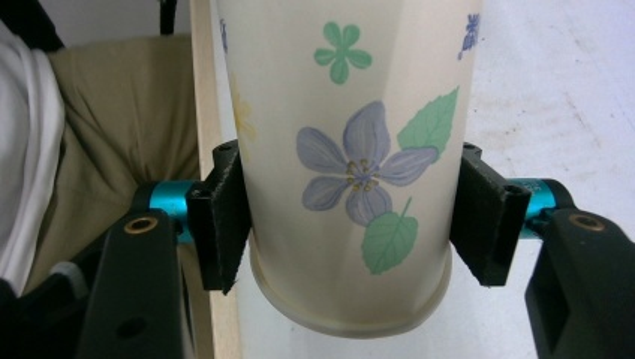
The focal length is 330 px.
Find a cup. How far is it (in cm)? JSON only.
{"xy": [349, 69], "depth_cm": 6.1}
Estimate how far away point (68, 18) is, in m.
0.96
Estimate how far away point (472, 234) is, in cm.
8.7
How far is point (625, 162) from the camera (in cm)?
23.4
